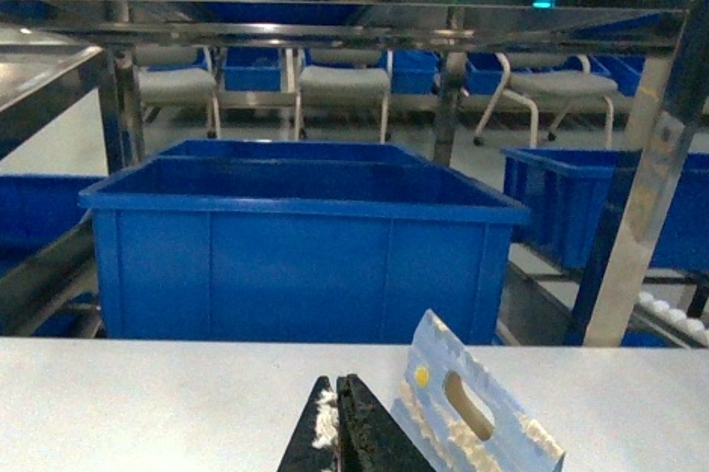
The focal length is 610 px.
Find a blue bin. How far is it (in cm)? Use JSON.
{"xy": [217, 249], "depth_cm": 64.9}
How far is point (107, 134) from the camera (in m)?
1.307
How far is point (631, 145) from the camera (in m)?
0.538
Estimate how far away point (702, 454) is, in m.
0.483
